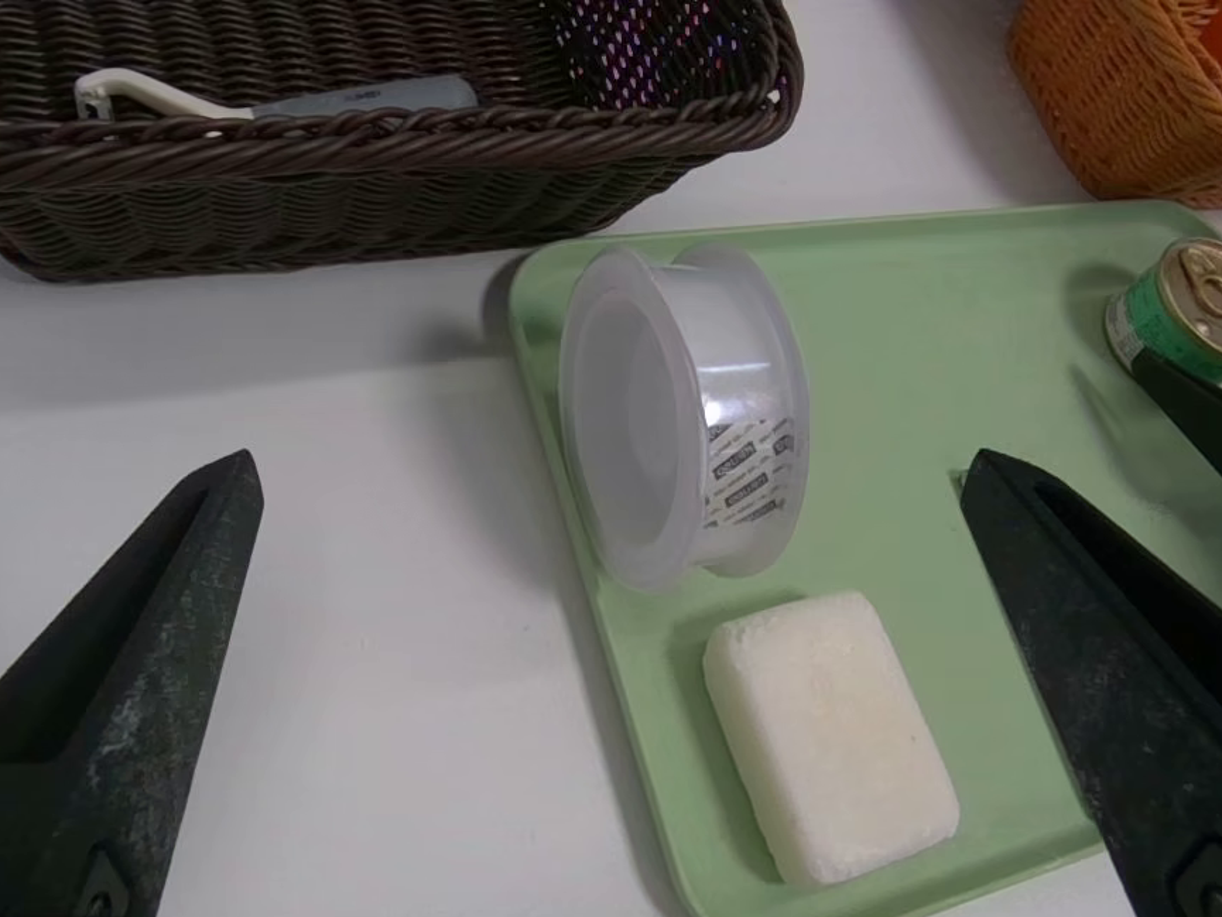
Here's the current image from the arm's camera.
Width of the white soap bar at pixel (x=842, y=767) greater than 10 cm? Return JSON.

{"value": false}

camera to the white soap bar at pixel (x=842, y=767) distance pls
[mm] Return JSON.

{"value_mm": 282}

